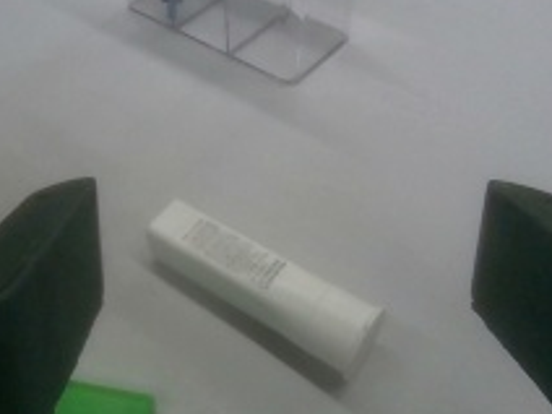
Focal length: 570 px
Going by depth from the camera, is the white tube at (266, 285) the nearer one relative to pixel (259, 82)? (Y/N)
Y
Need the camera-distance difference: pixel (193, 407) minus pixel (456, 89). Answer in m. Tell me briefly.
Something like -0.106 m.
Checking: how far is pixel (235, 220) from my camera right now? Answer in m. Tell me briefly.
Depth: 0.238 m.
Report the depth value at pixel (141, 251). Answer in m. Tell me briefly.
Somewhere near 0.227 m.
